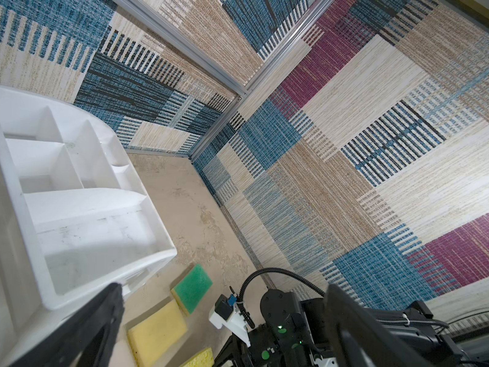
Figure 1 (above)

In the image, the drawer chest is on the left.
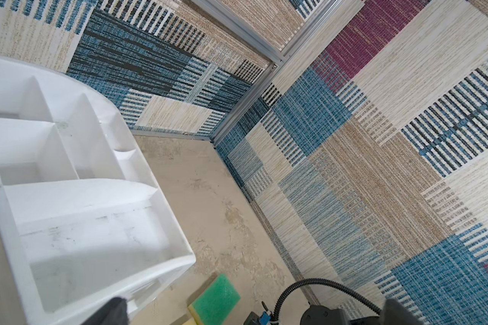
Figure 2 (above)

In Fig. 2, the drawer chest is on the left.
